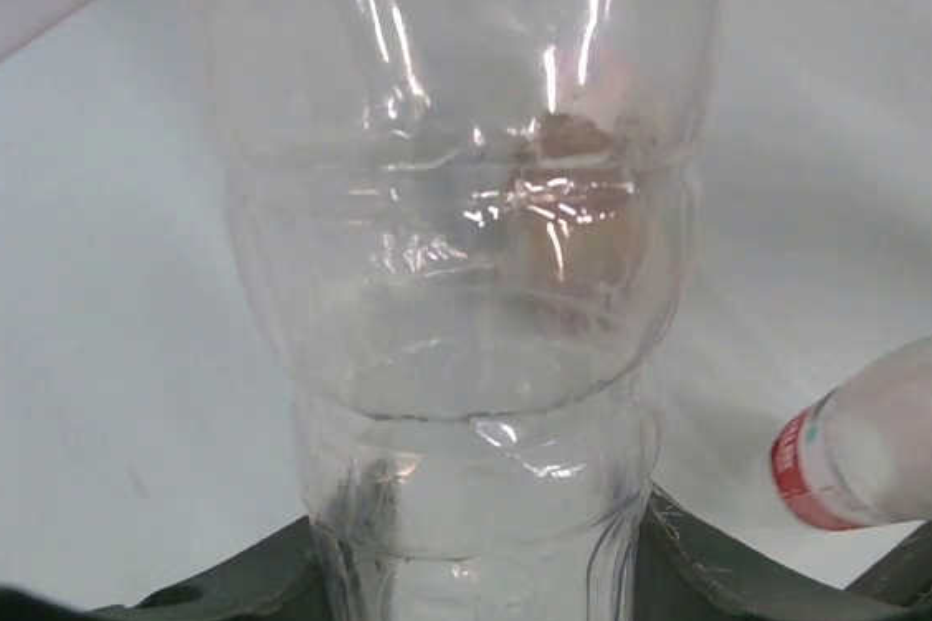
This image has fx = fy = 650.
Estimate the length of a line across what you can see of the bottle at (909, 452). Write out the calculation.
Physical size ≈ 6.2 cm
Edge pixels: (898, 349), (916, 518)
Size in the image = sqrt((916 - 898)^2 + (518 - 349)^2) = 170 px
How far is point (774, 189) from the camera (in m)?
0.420
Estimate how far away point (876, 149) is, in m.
0.419
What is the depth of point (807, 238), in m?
0.409
